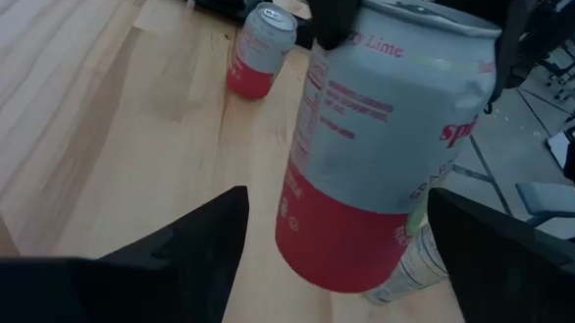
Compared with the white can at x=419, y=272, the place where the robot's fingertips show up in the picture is higher.
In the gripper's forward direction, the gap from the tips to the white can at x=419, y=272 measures 15 cm.
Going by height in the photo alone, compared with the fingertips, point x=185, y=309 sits lower.
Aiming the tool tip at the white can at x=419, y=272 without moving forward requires 9 cm right and 16 cm down.
